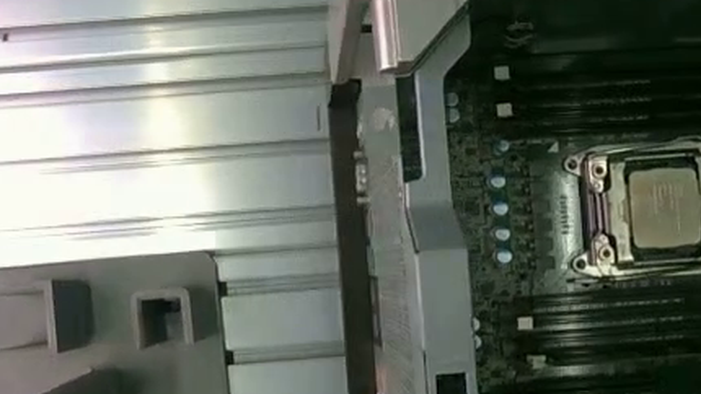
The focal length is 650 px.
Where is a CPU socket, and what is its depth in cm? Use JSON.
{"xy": [657, 207], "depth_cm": 35.4}
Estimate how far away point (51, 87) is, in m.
0.376
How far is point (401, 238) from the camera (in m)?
0.233
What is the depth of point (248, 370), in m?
0.371
